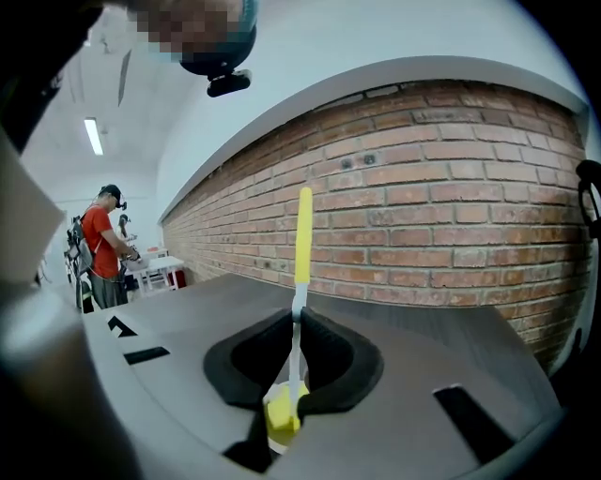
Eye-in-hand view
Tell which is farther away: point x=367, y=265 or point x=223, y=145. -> point x=223, y=145
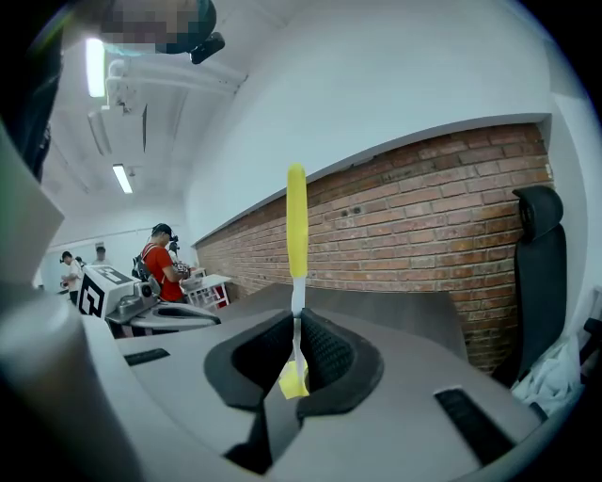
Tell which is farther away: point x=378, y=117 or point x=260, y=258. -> point x=260, y=258
